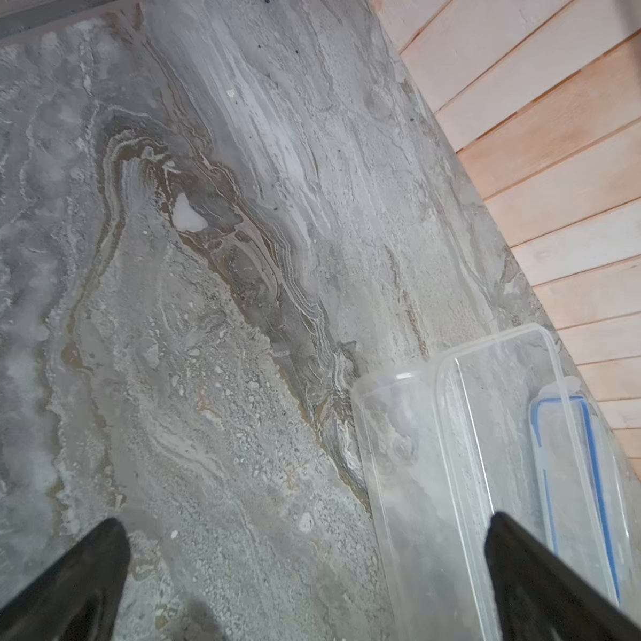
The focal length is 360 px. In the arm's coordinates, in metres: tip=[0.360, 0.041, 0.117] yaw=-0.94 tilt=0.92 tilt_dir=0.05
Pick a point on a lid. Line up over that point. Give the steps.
Lid: pixel (457, 459)
Where the gripper would land: (184, 485)
Offset right in the image ≈ 0.228 m
Offset up in the image ≈ 0.000 m
Image right, in the arm's axes = (cos(yaw), sin(yaw)) = (cos(-0.94), sin(-0.94)) = (0.590, -0.808)
Image up, in the arm's axes = (-sin(yaw), cos(yaw)) = (0.808, 0.590)
Move = offset right × image right + offset up × image up = 0.228 × (0.590, -0.808) + 0.000 × (0.808, 0.590) = (0.135, -0.184) m
New position = tip + move = (0.360, 0.041) + (0.135, -0.184) = (0.495, -0.143) m
Distance to move = √(0.135² + (-0.184)²) = 0.228 m
Already lined up (within 0.02 m)? 0.228 ≥ 0.02, so no
